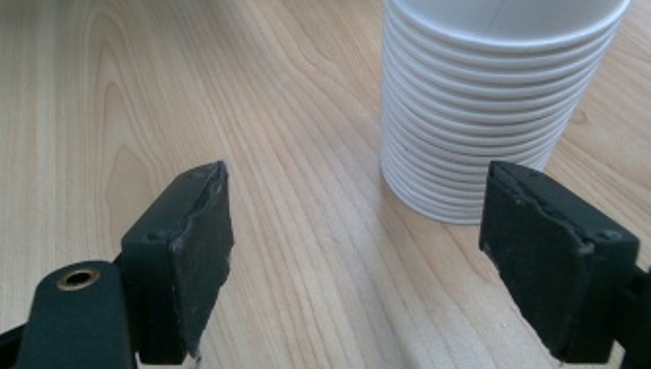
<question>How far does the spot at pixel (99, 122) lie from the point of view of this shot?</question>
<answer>The spot at pixel (99, 122) sits about 0.244 meters away.</answer>
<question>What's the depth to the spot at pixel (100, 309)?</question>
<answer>It's roughly 0.059 meters from the lens.</answer>
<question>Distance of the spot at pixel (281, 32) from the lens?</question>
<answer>About 0.279 meters from the camera.</answer>
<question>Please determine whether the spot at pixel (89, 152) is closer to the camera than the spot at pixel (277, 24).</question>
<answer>Yes.</answer>
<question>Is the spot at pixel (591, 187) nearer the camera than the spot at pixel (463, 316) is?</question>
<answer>No.</answer>
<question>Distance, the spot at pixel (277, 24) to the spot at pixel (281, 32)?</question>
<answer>Around 0.010 meters, point to point.</answer>
